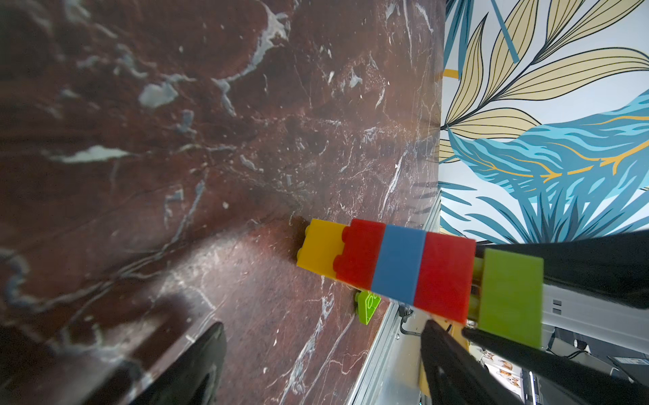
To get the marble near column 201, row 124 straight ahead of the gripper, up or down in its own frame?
up
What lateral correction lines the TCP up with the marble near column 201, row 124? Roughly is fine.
5 cm left
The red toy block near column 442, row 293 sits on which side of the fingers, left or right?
right
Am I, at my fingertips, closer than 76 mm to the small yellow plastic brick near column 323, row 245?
yep
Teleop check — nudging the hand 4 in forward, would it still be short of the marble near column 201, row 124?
nope
